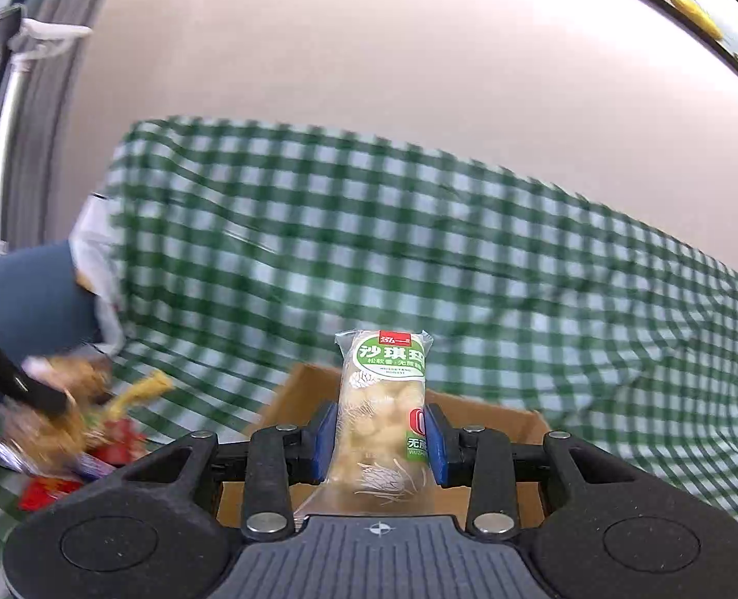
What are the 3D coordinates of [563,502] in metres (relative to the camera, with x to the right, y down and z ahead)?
(0.038, 0.040, 0.061)

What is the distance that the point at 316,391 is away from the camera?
0.399 metres

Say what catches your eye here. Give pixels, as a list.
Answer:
- green-labelled sachima pack (382, 413)

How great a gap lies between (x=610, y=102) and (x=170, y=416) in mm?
1084

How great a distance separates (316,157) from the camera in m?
0.625

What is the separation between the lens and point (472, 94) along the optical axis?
72.1 cm

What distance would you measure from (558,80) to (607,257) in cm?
43.4

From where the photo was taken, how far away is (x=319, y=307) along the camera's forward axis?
0.597 metres

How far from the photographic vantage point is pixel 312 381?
15.57 inches

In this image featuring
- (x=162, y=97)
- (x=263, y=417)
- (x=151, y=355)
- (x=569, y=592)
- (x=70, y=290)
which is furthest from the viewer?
(x=162, y=97)

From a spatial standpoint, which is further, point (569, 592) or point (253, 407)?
point (253, 407)

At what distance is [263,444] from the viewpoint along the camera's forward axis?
0.085m

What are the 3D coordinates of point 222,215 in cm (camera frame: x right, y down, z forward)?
(-23.6, -13.7, 58.2)

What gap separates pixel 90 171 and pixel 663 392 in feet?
4.698

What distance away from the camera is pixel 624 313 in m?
0.622

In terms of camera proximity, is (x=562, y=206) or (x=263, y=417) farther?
(x=562, y=206)

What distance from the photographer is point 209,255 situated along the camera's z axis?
0.572 metres

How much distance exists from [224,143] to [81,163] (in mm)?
520
